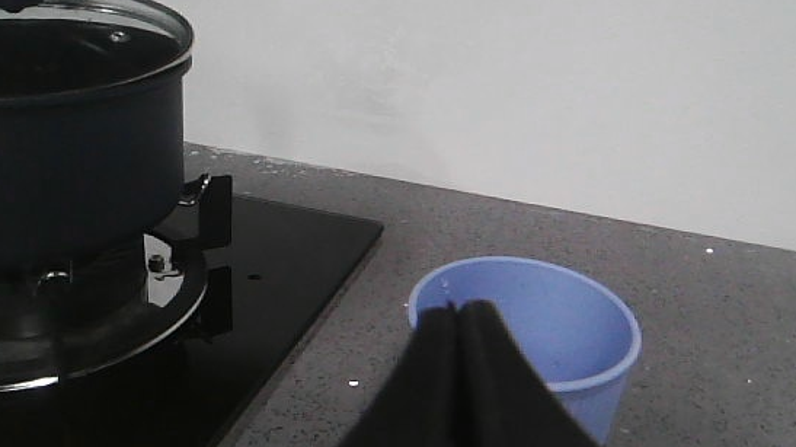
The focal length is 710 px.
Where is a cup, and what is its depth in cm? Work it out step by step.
Position in the image: (560, 339)
Endpoints: (442, 266), (626, 378)
Apparent span = sqrt((626 - 442)^2 + (378 - 266)^2) = 215 px
Actual span ≈ 8.2 cm
Distance = focal length * actual span / apparent span = 710 * 8.2 / 215 = 27.1 cm
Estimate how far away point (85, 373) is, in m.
0.347
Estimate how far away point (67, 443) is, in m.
0.305
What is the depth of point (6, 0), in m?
0.344
